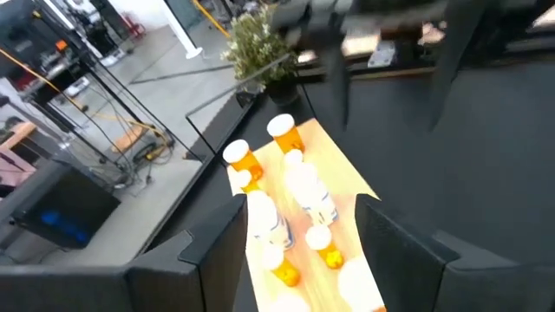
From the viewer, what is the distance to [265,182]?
48.2cm

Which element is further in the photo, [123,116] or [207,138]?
[123,116]

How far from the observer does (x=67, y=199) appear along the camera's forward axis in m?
2.188

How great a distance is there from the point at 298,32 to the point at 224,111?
2.604 m

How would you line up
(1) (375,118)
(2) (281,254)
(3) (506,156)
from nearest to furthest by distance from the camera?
(2) (281,254) < (3) (506,156) < (1) (375,118)

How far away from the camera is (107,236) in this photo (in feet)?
7.198

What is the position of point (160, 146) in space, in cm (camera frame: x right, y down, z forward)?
(-118.3, -12.8, 278.8)

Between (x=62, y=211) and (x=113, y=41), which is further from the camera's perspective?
(x=113, y=41)

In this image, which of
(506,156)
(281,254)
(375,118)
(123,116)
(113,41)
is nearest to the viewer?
(281,254)

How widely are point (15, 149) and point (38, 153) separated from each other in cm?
14.4

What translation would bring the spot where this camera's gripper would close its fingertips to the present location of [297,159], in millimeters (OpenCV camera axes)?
(14, -19, 287)

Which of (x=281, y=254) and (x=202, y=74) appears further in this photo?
(x=202, y=74)

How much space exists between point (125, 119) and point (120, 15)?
2870mm

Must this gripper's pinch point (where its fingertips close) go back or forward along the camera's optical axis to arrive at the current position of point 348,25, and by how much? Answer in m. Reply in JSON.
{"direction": "forward", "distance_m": 0.112}

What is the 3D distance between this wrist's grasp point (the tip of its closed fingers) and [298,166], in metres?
0.245

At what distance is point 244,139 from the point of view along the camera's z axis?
688 millimetres

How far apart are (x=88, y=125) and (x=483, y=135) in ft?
10.703

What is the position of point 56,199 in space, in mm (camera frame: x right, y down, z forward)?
(-1716, 315, 2139)

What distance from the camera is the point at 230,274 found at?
7.7cm

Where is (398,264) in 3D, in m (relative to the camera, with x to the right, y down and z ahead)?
(0.033, 0.029, 0.078)

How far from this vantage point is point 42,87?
2.283 meters

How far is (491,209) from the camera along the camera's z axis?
0.348 meters

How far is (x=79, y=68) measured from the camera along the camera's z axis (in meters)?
2.471

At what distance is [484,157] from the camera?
15.69 inches

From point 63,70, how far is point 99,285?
3.067m

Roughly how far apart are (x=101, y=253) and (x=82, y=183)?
0.606 m

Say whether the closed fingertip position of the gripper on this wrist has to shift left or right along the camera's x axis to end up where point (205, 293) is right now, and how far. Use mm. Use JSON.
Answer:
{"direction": "left", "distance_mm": 26}
